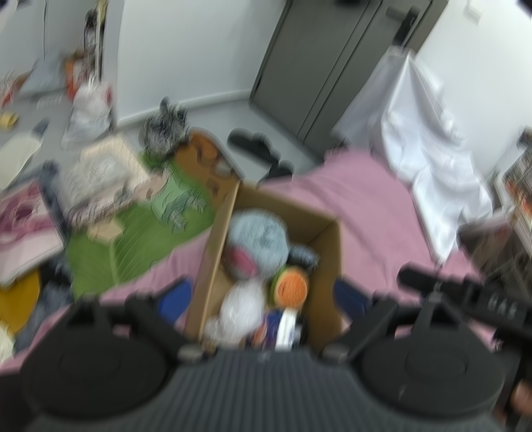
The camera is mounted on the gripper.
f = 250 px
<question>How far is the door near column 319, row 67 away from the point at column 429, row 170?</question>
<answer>Just about 822 millimetres.</answer>
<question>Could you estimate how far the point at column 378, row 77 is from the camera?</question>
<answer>Depth: 628 millimetres.</answer>
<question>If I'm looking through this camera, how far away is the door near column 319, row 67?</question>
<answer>I'd estimate 1089 millimetres.</answer>
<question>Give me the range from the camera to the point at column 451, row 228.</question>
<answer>611 millimetres or so.</answer>
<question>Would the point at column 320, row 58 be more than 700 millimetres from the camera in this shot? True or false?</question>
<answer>True</answer>
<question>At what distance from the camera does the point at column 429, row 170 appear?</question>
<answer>Looks like 641 millimetres.</answer>
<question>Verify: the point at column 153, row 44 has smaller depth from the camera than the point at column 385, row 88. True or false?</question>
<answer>False</answer>
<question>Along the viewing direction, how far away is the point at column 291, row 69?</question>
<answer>About 1201 millimetres from the camera.</answer>
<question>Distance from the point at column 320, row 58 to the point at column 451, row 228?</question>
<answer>They're about 1021 millimetres apart.</answer>
